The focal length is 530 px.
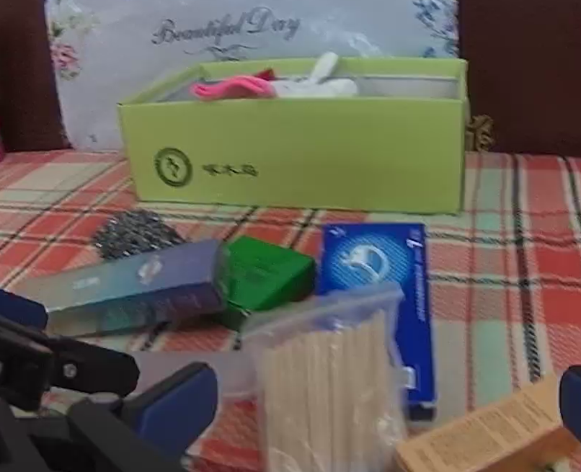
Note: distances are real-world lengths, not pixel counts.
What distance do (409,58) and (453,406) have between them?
361 millimetres

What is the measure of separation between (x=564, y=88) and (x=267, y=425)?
0.434m

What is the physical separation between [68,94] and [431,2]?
45.5 cm

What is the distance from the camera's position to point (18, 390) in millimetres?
144

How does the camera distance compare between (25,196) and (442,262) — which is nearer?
(442,262)

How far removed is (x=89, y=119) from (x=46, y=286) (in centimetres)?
39.0

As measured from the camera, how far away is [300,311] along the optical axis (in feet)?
0.805

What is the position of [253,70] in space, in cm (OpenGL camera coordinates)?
(-4.2, 17.1, -54.1)

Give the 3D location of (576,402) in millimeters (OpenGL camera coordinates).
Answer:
(63, -38, -104)

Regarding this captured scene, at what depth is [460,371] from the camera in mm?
250

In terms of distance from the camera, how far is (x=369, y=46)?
505 millimetres

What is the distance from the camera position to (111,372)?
197 mm

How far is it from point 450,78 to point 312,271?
275 mm

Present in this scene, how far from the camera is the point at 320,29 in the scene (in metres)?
0.512

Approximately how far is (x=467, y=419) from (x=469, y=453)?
0.016 meters

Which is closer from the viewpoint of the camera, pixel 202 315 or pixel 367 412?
pixel 367 412

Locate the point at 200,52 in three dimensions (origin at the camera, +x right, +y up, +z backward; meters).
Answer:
(-0.104, 0.198, -0.560)

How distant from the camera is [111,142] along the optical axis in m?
0.649

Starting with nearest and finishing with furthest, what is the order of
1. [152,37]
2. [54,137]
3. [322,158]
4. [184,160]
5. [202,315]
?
[202,315] < [322,158] < [184,160] < [152,37] < [54,137]

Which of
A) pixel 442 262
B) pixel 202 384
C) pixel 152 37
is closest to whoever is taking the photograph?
pixel 202 384

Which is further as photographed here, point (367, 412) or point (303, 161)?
point (303, 161)

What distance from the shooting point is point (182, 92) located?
518 mm

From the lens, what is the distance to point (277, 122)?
0.390 meters
